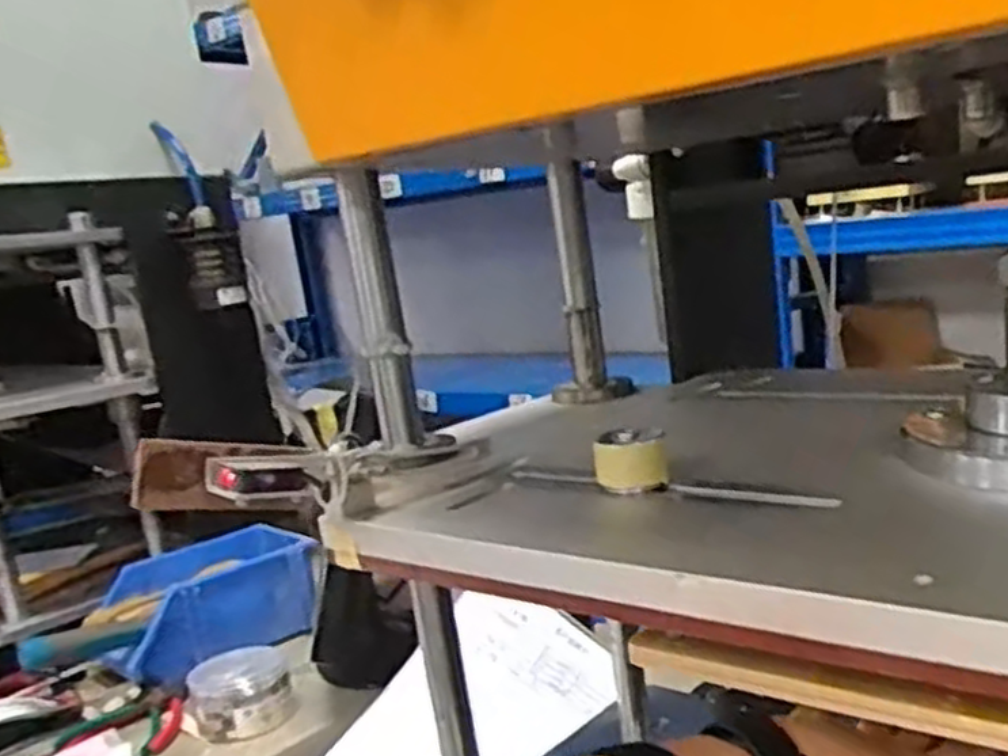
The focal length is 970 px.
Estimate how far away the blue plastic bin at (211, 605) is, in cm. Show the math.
Endpoints: (104, 658), (318, 590)
True span ≈ 28.0 cm
Span in pixels = √((318 - 104)² + (658 - 590)²) = 225 px
Depth = focal length × true span / span in pixels = 970 × 28.0 / 225 = 120.7 cm
